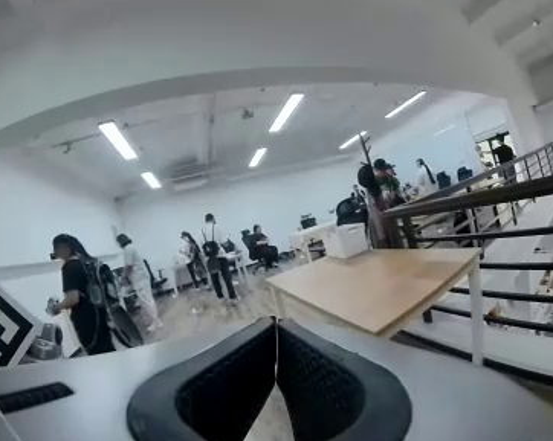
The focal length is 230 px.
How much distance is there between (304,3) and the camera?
137.4 cm

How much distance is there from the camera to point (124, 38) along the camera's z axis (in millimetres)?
992

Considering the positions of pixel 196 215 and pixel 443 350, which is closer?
pixel 443 350

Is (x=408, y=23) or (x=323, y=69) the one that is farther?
(x=408, y=23)

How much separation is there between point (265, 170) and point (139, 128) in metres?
3.218

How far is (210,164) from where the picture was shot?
547.2 centimetres

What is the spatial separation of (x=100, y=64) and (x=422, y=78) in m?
2.835

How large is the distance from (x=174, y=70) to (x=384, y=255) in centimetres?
176.0

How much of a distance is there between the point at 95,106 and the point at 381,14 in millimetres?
2626

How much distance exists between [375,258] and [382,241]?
605 millimetres

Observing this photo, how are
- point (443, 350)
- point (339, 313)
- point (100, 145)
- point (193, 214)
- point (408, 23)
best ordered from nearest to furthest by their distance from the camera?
1. point (339, 313)
2. point (443, 350)
3. point (408, 23)
4. point (100, 145)
5. point (193, 214)

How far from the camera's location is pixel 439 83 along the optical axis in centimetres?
211.5

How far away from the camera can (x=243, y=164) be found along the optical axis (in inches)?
224.05

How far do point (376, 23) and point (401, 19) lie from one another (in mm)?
534

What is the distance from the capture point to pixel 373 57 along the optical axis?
161.3 centimetres

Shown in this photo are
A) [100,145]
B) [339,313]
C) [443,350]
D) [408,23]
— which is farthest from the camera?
[100,145]

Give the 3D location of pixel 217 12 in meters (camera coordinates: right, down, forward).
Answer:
(-0.396, -1.371, 1.162)

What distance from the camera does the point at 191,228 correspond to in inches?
220.36

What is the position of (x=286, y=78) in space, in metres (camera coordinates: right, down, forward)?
(0.072, -1.025, 1.484)

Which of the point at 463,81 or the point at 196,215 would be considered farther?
the point at 196,215

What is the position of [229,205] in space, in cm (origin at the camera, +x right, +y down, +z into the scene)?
(-118.0, -38.0, 574.5)

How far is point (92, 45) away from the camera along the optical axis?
3.053 feet

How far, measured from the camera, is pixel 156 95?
1.216m
